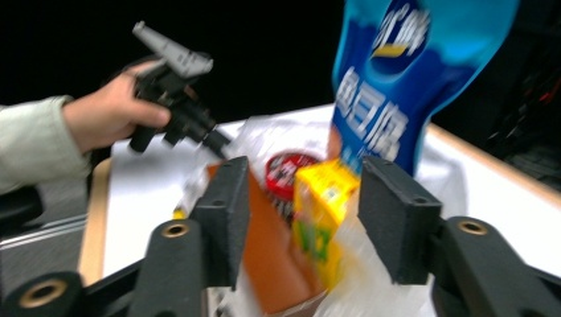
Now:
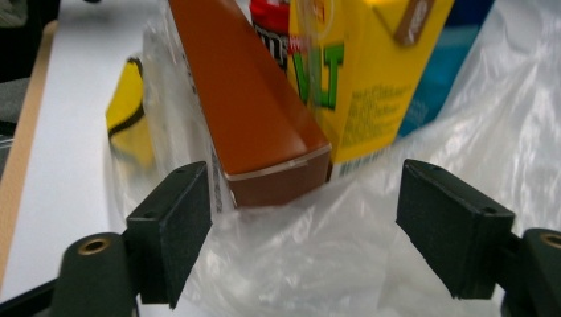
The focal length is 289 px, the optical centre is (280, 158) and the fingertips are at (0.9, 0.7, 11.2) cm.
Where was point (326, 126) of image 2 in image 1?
[320, 276]
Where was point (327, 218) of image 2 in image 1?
out of view
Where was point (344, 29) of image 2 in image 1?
[330, 224]
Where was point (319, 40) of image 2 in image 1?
[315, 221]
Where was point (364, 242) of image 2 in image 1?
out of view
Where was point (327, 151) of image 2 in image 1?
[323, 295]
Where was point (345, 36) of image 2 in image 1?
[331, 227]
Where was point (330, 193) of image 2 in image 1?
out of view
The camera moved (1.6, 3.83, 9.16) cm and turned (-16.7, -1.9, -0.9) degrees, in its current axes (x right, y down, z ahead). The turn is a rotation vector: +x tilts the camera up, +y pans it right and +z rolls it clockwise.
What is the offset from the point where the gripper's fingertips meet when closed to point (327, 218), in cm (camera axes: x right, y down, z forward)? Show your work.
Match in image 1: out of view, so can't triangulate
Depth by eye ≈ 15.7 cm
Right of the camera = (x - centre x) · depth / focal length = (327 - 280) · 15.7 / 289 = 2.6 cm
Down from the camera = (y - centre y) · depth / focal length = (218 - 158) · 15.7 / 289 = 3.3 cm
From the fingertips = (right, down, depth) - fingertips = (2.6, 3.3, 15.7) - (0.9, 0.7, 11.2) = (1.7, 2.6, 4.5) cm
Between the fingers? no
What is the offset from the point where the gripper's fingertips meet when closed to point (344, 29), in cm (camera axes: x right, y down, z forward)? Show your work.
Match in image 1: (330, 224)
Lens distortion: small
Without the rotation = (330, 224) rotated by (16.7, 1.9, 0.9) degrees = (338, 140)
Parallax in y = 140 - 29 = 111 px
Pixels from centre = 140 - 158 = -18 px
Depth = (focal length · move down - pixels from centre · move ahead) / parallax = (289 · 3.83 - (-18) · 9.16) / 111 = (1106.87 - (-164.88)) / 111 = 1271.75 / 111 = 11.5 cm
Right of the camera = (x - centre x) · depth / focal length = (344 - 280) · 11.5 / 289 = 2.5 cm
Down from the camera = (y - centre y) · depth / focal length = (29 - 158) · 11.5 / 289 = -5.1 cm
From the fingertips = (right, down, depth) - fingertips = (2.5, -5.1, 11.5) - (0.9, 0.7, 11.2) = (1.6, -5.8, 0.3) cm
Between the fingers? no
